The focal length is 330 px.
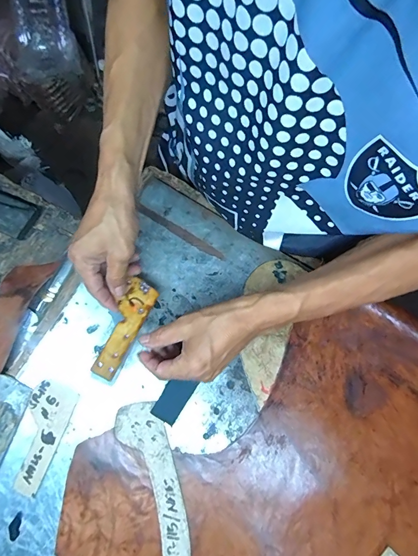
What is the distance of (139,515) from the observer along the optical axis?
38.0 centimetres

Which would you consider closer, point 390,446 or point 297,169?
point 297,169

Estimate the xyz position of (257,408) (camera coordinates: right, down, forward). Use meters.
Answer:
(0.060, 0.163, 0.414)

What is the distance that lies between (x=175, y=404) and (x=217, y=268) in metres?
0.18

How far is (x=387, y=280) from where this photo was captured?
325mm

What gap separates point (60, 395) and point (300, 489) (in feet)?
1.02

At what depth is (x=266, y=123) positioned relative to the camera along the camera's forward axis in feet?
0.85

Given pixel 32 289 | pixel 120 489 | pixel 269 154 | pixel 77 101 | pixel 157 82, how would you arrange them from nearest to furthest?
pixel 269 154
pixel 157 82
pixel 120 489
pixel 32 289
pixel 77 101

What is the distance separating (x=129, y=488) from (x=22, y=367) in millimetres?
195

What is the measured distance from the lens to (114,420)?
40.3cm

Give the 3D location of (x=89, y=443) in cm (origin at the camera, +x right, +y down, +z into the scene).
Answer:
(-14.2, 19.8, 39.6)

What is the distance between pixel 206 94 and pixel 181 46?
41mm

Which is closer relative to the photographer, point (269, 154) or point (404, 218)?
point (404, 218)

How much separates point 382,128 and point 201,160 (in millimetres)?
185

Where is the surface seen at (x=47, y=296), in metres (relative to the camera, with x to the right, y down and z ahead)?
(-0.214, 0.025, 0.440)

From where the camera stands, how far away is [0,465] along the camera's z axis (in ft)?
1.27

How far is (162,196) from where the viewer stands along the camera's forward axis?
1.495ft

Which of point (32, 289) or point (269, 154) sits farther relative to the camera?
point (32, 289)

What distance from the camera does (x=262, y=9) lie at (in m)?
0.20

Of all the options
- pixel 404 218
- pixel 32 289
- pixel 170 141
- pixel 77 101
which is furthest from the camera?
pixel 77 101

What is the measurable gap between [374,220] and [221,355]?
18.8 cm

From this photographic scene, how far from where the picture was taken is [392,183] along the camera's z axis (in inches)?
9.25

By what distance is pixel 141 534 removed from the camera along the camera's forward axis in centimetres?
37.7
